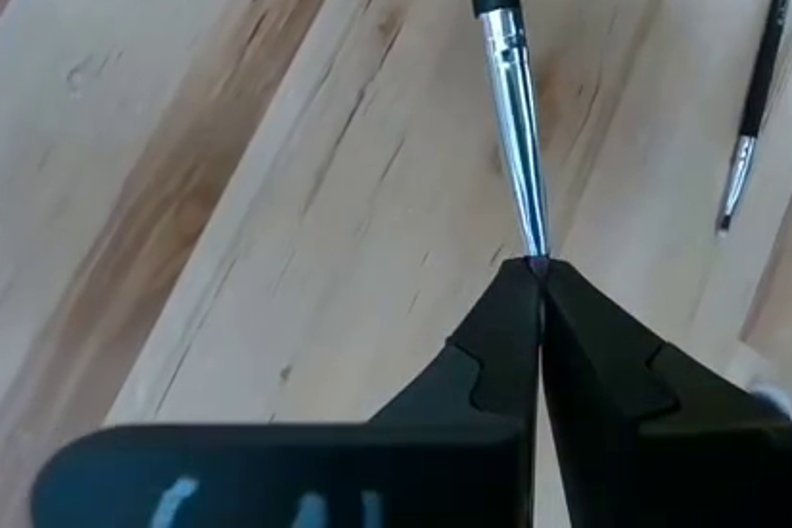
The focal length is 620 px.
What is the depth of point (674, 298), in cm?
22.9
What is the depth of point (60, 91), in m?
0.103
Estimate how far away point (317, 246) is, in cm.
13.7
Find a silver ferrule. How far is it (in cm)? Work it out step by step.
Location: (503, 20)
Edges: (500, 11), (540, 255)
Apparent span = √((540 − 500)² + (255 − 11)²) = 247 px
True span ≈ 4.0 cm
Distance from the camera = focal length × true span / apparent span = 620 × 4.0 / 247 = 10.0 cm
